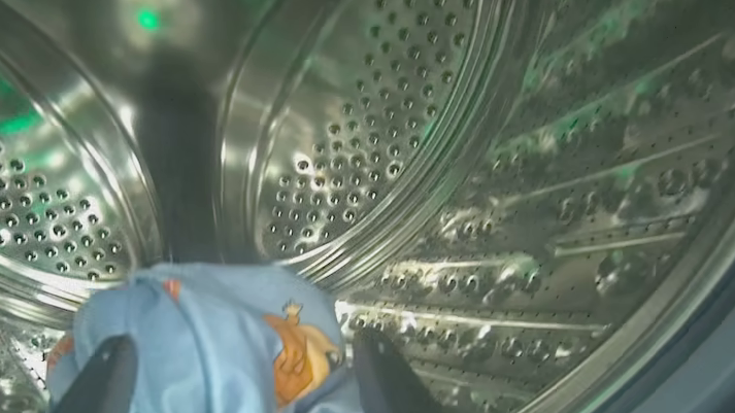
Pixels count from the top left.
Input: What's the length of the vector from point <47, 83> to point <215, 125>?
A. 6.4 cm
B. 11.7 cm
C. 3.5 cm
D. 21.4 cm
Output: B. 11.7 cm
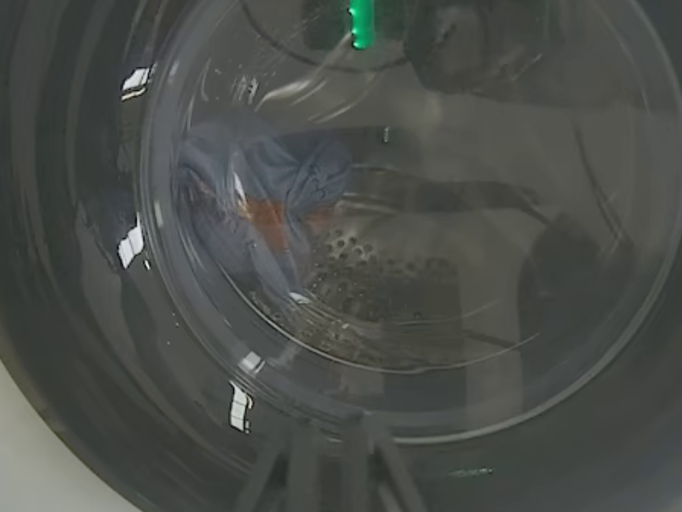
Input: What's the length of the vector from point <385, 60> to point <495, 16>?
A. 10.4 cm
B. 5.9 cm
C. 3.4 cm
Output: B. 5.9 cm
